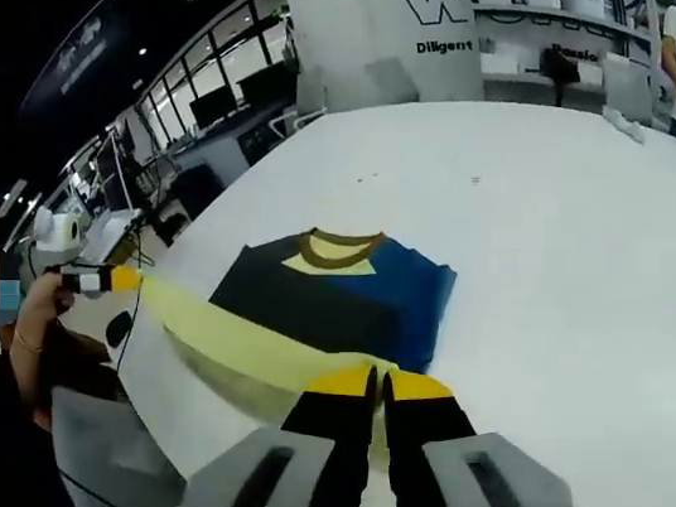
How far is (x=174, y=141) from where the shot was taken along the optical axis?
14.769 ft

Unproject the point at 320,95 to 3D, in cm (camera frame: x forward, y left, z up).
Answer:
(182.7, 16.9, 123.5)

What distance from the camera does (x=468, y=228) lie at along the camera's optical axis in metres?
0.34

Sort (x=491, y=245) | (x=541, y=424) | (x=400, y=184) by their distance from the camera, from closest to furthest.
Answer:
1. (x=541, y=424)
2. (x=491, y=245)
3. (x=400, y=184)

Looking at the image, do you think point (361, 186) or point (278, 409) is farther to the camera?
point (361, 186)

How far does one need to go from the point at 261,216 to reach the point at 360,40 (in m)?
2.26

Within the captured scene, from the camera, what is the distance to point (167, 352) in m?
0.36

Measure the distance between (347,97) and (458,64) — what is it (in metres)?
1.11

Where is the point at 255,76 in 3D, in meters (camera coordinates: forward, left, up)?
(2.883, 1.197, 2.342)

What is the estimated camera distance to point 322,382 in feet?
0.32

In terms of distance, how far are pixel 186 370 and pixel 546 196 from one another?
625mm

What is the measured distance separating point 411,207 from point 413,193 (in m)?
0.04

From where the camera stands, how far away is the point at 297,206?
536 millimetres

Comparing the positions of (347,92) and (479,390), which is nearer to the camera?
(479,390)

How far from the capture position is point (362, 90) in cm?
215.7

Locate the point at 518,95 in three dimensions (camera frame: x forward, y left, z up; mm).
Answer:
(1461, -1383, 1266)

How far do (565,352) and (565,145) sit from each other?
1.716 feet

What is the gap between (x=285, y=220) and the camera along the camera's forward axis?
0.51 meters

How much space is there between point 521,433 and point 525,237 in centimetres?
25.0

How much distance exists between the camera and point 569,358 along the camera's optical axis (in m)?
0.17

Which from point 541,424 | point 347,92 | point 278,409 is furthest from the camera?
point 347,92

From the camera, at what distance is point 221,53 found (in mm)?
3013

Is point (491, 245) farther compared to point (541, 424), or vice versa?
point (491, 245)
